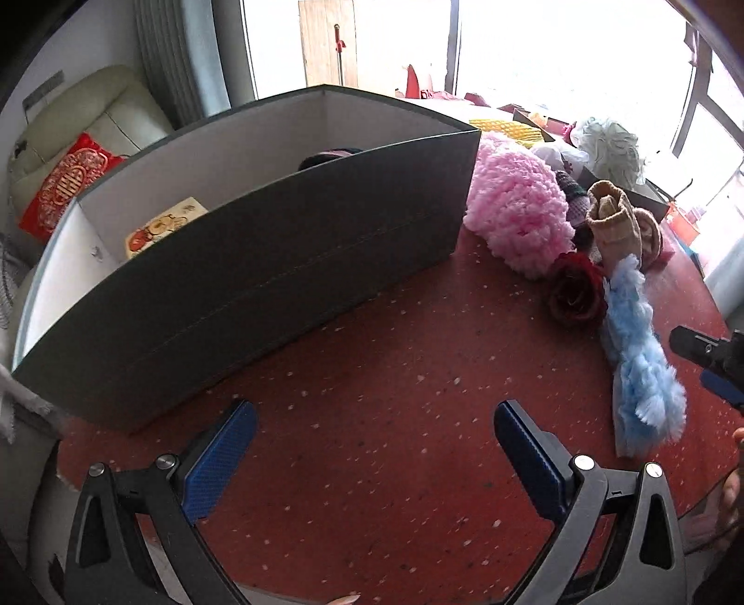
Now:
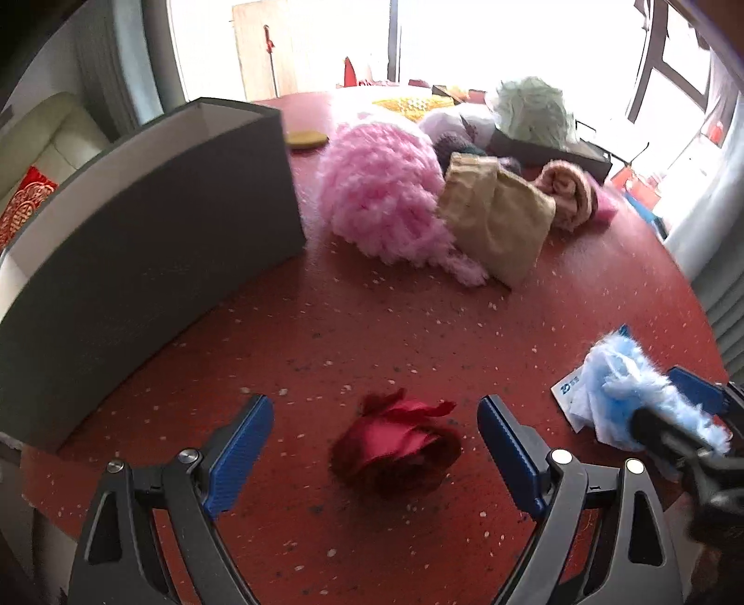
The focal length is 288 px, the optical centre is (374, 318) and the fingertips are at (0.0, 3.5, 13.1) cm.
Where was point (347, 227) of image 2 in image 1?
[507, 246]
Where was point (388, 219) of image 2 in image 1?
[543, 244]
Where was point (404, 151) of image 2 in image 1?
[550, 187]
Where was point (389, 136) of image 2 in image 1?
[537, 170]
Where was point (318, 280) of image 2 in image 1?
[473, 285]
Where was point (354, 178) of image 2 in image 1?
[518, 203]
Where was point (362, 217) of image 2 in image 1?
[523, 239]
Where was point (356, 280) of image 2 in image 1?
[505, 290]
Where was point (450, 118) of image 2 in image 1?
[556, 154]
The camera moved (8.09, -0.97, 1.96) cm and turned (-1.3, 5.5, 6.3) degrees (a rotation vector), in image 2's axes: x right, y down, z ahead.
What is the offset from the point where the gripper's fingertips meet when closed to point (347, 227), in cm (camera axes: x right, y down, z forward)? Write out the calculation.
In image 1: (507, 246)
Lens distortion: too large to triangulate
Depth ~ 16.4 cm
Right of the camera ~ -1.6 cm
Down from the camera ~ -5.4 cm
Offset = (right, down, depth) - fingertips = (-1.6, -5.4, 16.4) - (0.0, 3.5, 13.1) = (-1.6, -8.9, 3.3) cm
Between the fingers? no
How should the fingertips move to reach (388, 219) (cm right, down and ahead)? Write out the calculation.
In image 1: (543, 244)
Lens distortion: too large to triangulate
Depth ~ 15.1 cm
Right of the camera ~ 0.8 cm
Down from the camera ~ -5.4 cm
Offset = (right, down, depth) - fingertips = (0.8, -5.4, 15.1) - (0.0, 3.5, 13.1) = (0.8, -8.9, 2.0) cm
Between the fingers? no
